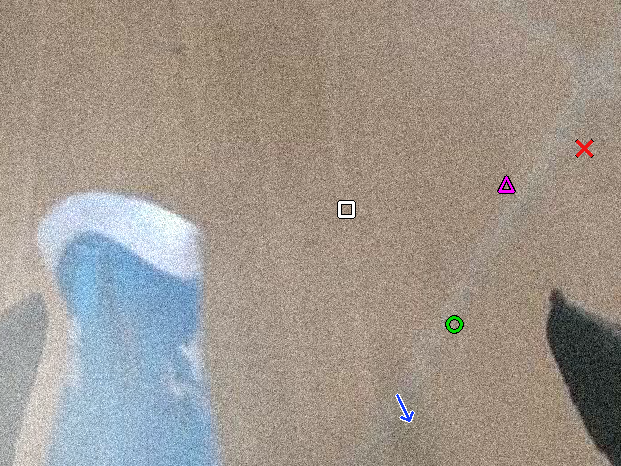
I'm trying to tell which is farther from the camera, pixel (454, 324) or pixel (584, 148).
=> pixel (584, 148)
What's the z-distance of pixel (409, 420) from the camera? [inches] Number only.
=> 9.5
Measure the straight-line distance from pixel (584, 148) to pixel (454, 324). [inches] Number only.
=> 4.3
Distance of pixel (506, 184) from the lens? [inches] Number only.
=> 11.7
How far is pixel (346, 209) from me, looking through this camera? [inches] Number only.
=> 10.9
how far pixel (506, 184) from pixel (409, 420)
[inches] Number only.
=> 4.2
